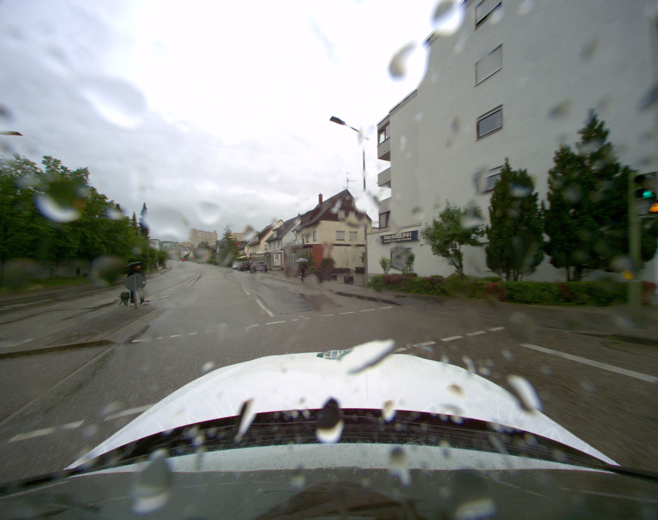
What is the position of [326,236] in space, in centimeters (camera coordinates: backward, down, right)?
(-3090, -272, -85)

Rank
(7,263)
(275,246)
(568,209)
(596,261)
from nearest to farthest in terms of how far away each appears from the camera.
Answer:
(596,261), (568,209), (7,263), (275,246)

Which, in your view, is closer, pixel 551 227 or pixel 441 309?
pixel 441 309

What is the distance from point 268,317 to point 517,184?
875 centimetres

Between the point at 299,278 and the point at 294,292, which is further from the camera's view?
the point at 299,278

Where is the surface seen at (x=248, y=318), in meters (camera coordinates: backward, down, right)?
(-7.11, 1.71, -2.47)

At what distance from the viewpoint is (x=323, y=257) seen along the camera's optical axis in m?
27.4

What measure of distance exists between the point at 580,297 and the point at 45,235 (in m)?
28.6

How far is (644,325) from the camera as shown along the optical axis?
4899 mm

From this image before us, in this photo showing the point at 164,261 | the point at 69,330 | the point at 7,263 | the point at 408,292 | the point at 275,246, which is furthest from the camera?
the point at 164,261

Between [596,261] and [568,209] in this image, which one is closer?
[596,261]

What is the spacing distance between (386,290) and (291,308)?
5041 millimetres

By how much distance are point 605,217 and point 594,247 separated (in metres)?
0.98

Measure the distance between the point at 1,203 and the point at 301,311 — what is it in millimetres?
19214

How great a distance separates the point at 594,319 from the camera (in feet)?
18.0

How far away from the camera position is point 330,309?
25.4 ft

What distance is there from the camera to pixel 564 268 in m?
9.26

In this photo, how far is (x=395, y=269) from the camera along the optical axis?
58.6 feet

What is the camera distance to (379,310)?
7336 mm

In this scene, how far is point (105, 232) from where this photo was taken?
98.6 feet

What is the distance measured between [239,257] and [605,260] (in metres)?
74.4

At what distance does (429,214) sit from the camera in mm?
15017

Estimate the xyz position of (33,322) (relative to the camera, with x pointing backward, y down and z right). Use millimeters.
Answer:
(-7570, 1953, -9215)
